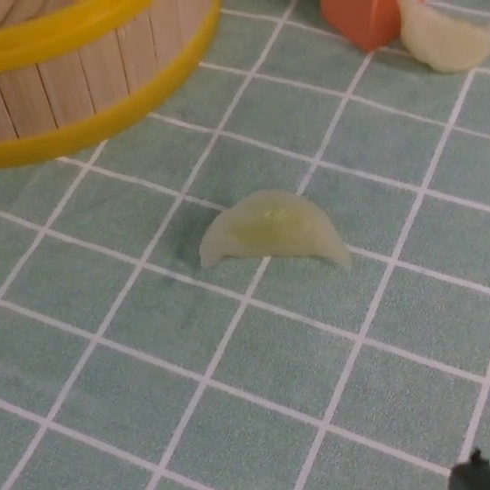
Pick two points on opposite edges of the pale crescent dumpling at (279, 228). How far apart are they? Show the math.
Actual size ≈ 5.0 cm
Opposite edges: (207, 228), (334, 228)
Apparent size = 334 - 207 = 127 px
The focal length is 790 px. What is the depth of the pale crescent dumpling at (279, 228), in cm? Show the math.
Distance = focal length · actual size / apparent size = 790 · 5.0 / 127 = 31.1 cm
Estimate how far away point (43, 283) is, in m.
0.338
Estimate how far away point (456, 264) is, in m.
0.324
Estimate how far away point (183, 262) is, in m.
0.337
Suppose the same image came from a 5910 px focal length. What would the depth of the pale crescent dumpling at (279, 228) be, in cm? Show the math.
Distance = focal length · actual size / apparent size = 5910 · 5.0 / 127 = 232.7 cm
